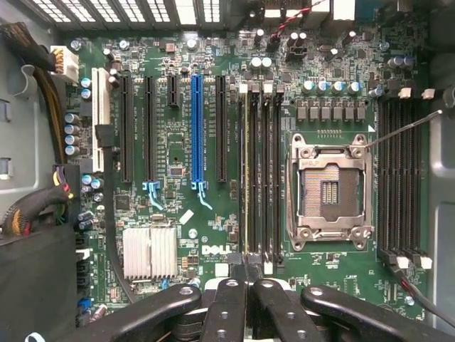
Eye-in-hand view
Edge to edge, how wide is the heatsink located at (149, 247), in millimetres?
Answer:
46 millimetres.
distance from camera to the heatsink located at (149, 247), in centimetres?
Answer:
24.3 centimetres.
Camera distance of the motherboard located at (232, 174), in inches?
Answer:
9.9 inches.
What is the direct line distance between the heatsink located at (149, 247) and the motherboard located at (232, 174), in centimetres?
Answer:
9.6 centimetres.
